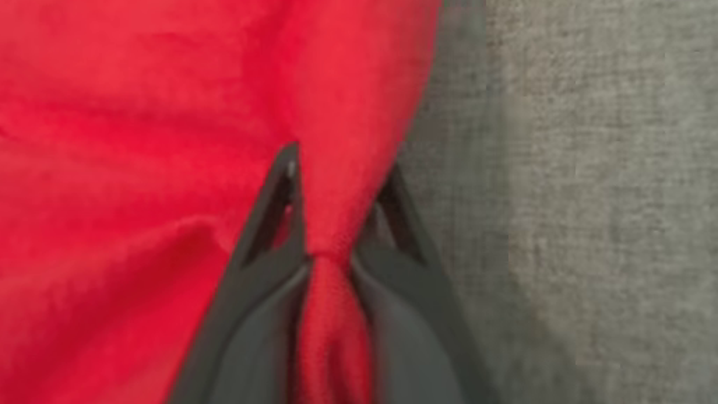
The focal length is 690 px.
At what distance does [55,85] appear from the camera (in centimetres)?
14.3

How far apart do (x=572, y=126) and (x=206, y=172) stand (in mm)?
67

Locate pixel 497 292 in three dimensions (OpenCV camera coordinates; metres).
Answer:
(0.022, 0.014, 0.115)

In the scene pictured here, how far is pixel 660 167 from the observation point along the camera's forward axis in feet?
0.355

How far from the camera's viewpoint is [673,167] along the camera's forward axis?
10.7cm

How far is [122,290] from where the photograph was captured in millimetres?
131

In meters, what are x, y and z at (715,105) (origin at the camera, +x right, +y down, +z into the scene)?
(0.054, -0.015, 0.107)

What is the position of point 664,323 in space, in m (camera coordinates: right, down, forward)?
(0.043, 0.017, 0.104)

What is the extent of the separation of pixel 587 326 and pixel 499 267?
16mm

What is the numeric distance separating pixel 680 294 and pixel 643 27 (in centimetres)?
4.3

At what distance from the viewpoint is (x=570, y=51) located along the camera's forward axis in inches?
4.65

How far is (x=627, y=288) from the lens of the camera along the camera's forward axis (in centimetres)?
10.7

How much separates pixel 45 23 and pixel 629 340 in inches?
5.10

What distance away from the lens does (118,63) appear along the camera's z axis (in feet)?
0.446

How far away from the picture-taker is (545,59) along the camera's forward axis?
12.0cm

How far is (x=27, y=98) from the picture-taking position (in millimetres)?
148
